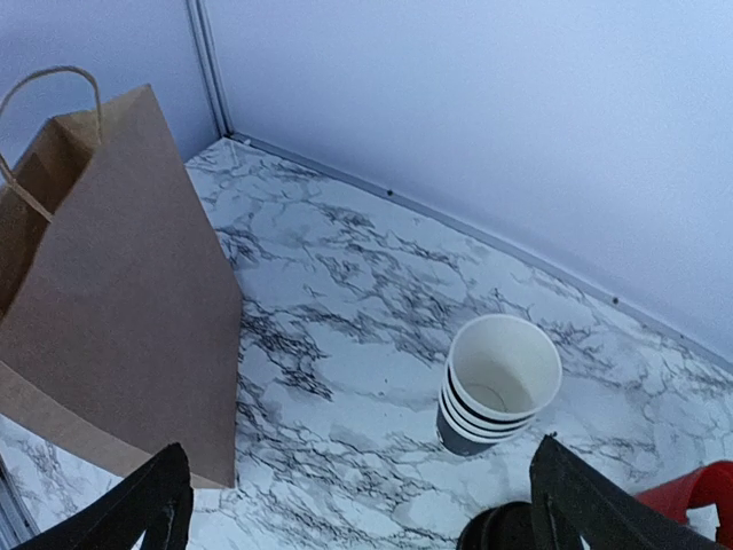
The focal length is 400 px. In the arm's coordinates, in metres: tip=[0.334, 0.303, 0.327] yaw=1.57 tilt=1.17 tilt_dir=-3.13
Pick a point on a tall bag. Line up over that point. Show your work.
Tall bag: at (120, 298)
Where the gripper would land: (370, 535)
Error right in the image ≈ -0.162 m
Error up in the image ≈ 0.121 m
Image right, in the arm's axes = (cos(yaw), sin(yaw)) = (cos(1.57), sin(1.57)) = (0.001, 1.000)
Image up, in the arm's axes = (-sin(yaw), cos(yaw)) = (-1.000, 0.001)
Move = error right × image right + error up × image up = -0.162 × (0.001, 1.000) + 0.121 × (-1.000, 0.001) = (-0.121, -0.162) m
Goal = tip + move = (0.334, 0.303) + (-0.121, -0.162) = (0.213, 0.141) m
Distance to move = √((-0.121)² + (-0.162)²) = 0.202 m
Lined up already (within 0.02 m)? 0.202 ≥ 0.02, so no
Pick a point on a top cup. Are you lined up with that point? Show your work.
Top cup: at (505, 367)
Where the gripper would land: (370, 535)
Error right in the image ≈ 0.121 m
Error up in the image ≈ 0.124 m
Image right, in the arm's axes = (cos(yaw), sin(yaw)) = (cos(1.57), sin(1.57)) = (0.001, 1.000)
Image up, in the arm's axes = (-sin(yaw), cos(yaw)) = (-1.000, 0.001)
Move = error right × image right + error up × image up = 0.121 × (0.001, 1.000) + 0.124 × (-1.000, 0.001) = (-0.124, 0.121) m
Goal = tip + move = (0.334, 0.303) + (-0.124, 0.121) = (0.210, 0.424) m
Distance to move = √((-0.124)² + 0.121²) = 0.173 m
Lined up (within 0.02 m)? 0.173 ≥ 0.02, so no
